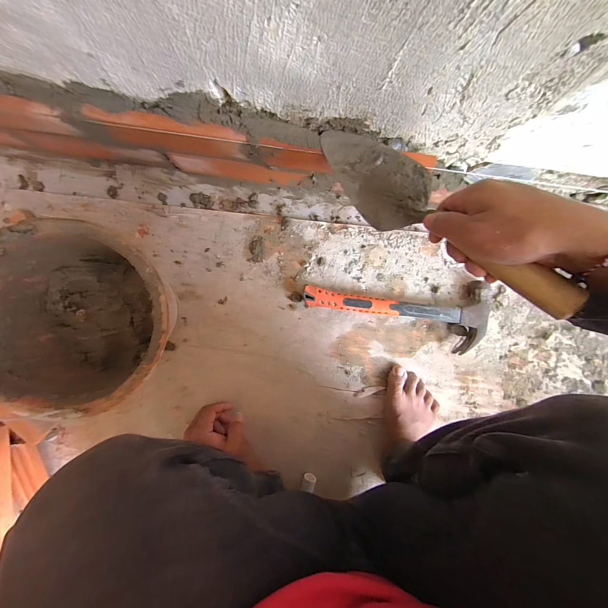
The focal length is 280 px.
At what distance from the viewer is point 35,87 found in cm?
34.0

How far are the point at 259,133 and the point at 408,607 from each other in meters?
0.48

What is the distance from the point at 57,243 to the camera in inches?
13.84

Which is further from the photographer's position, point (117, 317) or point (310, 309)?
point (310, 309)

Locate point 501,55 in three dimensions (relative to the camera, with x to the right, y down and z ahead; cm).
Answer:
(15.7, -19.8, 22.4)

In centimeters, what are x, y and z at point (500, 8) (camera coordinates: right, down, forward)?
(13.2, -19.8, 18.8)

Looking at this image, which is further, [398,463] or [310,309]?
[310,309]

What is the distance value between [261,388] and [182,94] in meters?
0.45

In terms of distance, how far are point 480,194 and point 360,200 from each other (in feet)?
0.46

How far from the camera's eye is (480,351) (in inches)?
19.92

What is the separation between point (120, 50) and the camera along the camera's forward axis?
265 mm

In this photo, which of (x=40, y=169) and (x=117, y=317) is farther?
(x=40, y=169)

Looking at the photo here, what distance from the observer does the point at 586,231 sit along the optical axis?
0.20 metres

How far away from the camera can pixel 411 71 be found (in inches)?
9.79

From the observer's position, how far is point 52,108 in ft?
1.15

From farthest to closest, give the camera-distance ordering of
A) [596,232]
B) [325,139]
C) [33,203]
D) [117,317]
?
[33,203] → [117,317] → [325,139] → [596,232]

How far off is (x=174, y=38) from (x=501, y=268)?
14.01 inches

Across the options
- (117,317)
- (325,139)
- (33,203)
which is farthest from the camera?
(33,203)

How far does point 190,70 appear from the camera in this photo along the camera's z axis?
0.28 m

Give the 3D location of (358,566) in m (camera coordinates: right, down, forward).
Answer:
(0.058, 0.282, 0.307)

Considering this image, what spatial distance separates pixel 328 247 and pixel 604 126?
345mm

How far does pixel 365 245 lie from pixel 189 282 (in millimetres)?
320

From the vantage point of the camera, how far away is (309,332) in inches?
19.88
